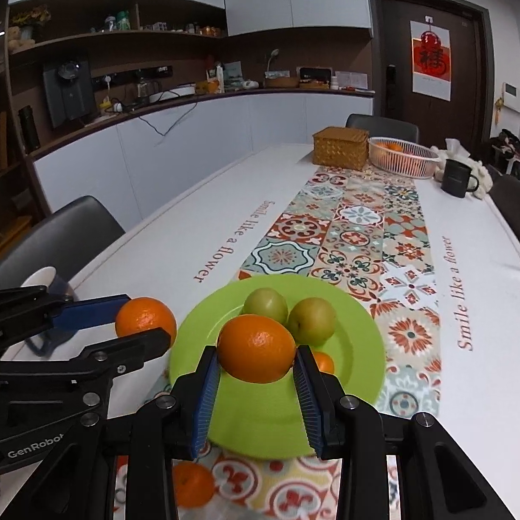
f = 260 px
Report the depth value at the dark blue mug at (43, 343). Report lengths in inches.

10.2 inches

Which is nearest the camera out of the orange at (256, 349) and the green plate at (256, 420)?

the orange

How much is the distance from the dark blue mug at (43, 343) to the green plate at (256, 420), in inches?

11.6 inches

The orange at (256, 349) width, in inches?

1.3 inches

